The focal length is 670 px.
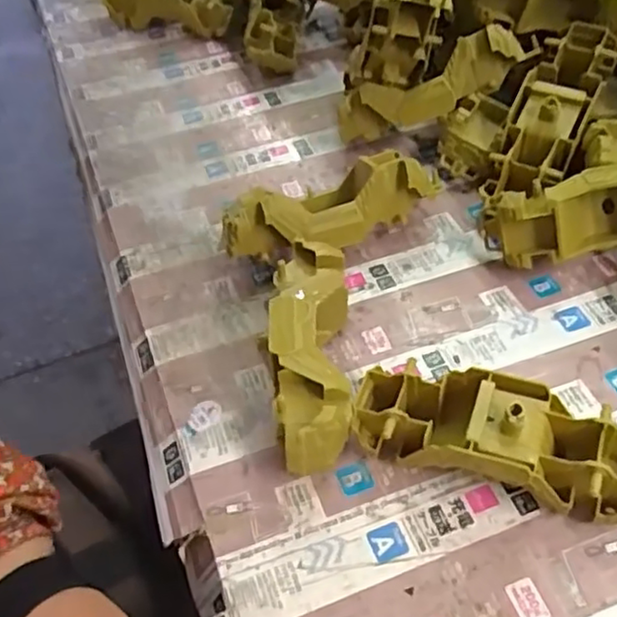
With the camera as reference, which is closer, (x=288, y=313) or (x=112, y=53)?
(x=288, y=313)

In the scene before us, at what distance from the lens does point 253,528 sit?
0.385m

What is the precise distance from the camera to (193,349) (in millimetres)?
489

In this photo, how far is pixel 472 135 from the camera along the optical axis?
57.6 centimetres

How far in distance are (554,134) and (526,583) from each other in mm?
350

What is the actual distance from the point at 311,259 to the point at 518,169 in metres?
0.189

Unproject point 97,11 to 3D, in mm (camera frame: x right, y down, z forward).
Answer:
(-278, -389, 911)

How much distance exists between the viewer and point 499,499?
38.6 centimetres

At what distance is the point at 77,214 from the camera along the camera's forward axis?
5.994 ft

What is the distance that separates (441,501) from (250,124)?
0.450 metres

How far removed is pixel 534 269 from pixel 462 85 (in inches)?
7.04

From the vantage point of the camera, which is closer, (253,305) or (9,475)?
(9,475)

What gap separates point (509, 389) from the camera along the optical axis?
38.3cm

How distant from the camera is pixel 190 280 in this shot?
537 millimetres

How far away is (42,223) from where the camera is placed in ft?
6.022

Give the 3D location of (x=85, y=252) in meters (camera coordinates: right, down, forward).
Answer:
(-0.570, -0.138, 1.716)

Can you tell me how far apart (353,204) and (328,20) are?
41.7 cm

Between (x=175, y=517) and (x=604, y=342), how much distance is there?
1.017ft

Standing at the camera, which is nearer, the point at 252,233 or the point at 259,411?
the point at 259,411

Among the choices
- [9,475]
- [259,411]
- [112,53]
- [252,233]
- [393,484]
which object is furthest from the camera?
[112,53]

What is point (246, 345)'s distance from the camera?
48.2 centimetres

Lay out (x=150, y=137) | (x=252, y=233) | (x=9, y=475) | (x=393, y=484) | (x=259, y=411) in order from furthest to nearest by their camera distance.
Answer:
(x=150, y=137)
(x=252, y=233)
(x=259, y=411)
(x=393, y=484)
(x=9, y=475)

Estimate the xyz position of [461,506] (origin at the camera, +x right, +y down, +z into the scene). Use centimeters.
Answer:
(9.0, 11.8, 38.5)
